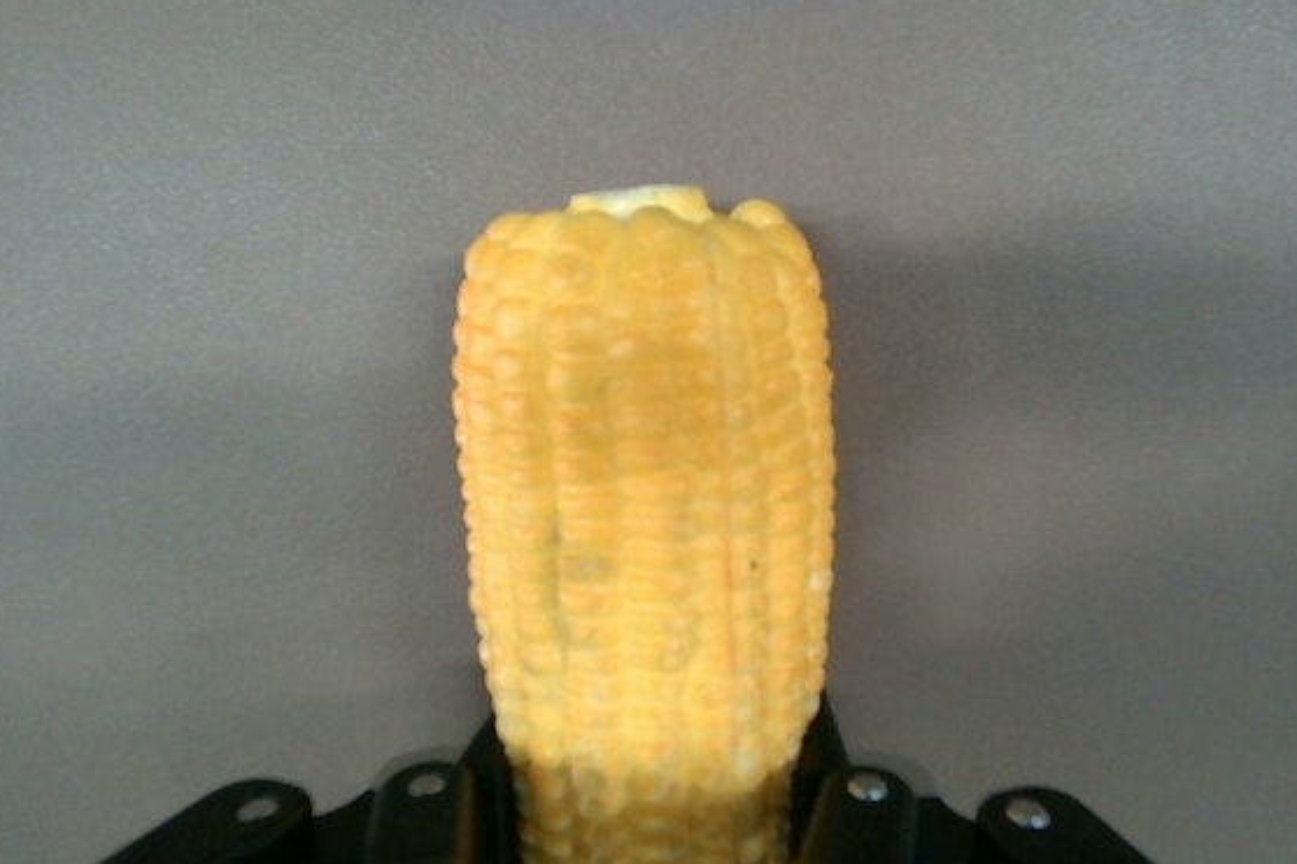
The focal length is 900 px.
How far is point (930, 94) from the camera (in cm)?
14.1
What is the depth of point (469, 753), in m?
0.127
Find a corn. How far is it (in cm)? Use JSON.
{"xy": [643, 376], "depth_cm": 11.0}
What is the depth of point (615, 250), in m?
0.112
